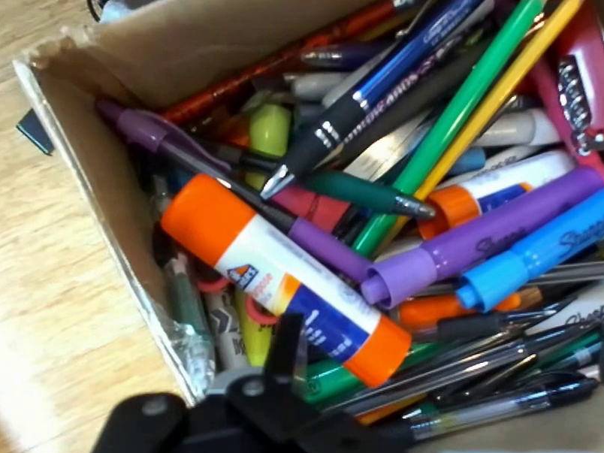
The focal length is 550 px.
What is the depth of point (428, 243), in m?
0.22
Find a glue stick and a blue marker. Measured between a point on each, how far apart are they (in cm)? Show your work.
Glue stick: at (288, 282), depth ≈ 20.3 cm
Blue marker: at (581, 225), depth ≈ 22.4 cm
Gap in the image plane ≈ 11.9 cm
Depth gap = 22.4 - 20.3 = 2.1 cm
Distance = sqrt(gap in the image plane^2 + depth gap^2) = sqrt(11.9^2 + 2.1^2) = 12.1 cm
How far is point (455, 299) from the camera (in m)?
0.23
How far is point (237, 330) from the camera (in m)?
0.23
